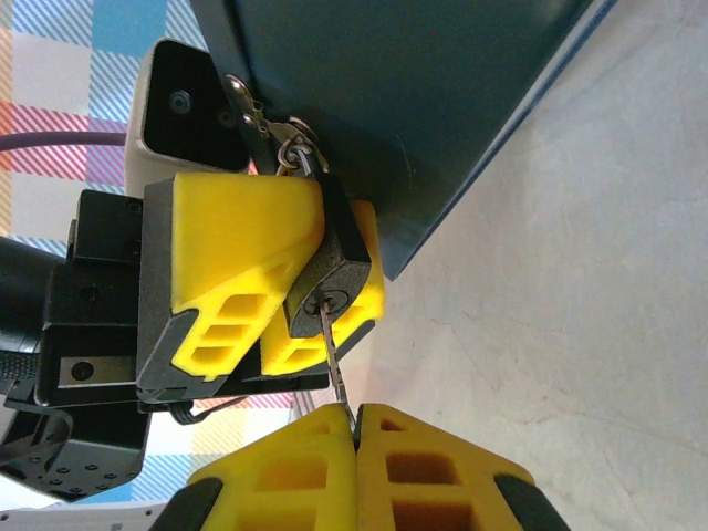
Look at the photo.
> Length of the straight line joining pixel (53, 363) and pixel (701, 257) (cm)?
20.7 cm
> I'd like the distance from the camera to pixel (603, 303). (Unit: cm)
17.4 cm
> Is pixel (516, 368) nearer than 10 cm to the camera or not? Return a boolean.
False
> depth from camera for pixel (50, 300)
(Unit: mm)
131 mm
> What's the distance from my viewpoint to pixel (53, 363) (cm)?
13.0 cm
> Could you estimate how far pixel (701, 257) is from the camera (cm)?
14.1 cm
